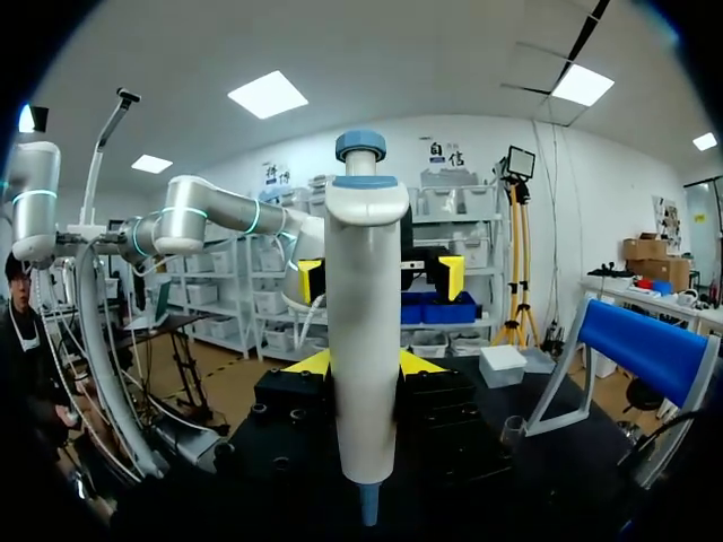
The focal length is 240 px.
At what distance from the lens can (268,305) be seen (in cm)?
216.5

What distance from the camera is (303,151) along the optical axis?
2597 mm

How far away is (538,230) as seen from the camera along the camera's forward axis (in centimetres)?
201.9

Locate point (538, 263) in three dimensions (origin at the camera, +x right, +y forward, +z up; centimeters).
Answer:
(180.0, 202.8, 0.6)

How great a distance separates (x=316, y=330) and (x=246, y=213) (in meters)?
1.979

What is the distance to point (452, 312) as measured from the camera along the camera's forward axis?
1.714 metres

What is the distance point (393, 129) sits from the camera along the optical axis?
2.334 m

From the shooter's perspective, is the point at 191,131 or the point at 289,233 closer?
the point at 289,233

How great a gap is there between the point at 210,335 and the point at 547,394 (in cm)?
333.4

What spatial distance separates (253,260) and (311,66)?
2.061 metres

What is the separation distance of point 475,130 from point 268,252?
8.354 ft

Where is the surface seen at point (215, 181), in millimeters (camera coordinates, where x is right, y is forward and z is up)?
(-2305, 2948, 1265)

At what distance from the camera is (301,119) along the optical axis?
2234mm

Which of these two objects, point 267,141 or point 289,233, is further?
point 267,141

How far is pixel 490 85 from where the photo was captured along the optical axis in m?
1.526

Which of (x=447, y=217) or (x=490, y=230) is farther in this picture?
(x=490, y=230)

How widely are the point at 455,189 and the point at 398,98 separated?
3.749 ft

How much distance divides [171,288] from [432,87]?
4.268m

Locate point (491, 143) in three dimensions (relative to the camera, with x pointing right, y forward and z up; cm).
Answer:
(136.3, 209.2, 130.6)

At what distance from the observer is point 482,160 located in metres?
2.131

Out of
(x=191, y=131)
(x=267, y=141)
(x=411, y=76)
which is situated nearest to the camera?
(x=411, y=76)

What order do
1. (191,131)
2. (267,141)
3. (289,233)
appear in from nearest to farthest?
1. (289,233)
2. (191,131)
3. (267,141)

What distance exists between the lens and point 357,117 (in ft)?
7.606
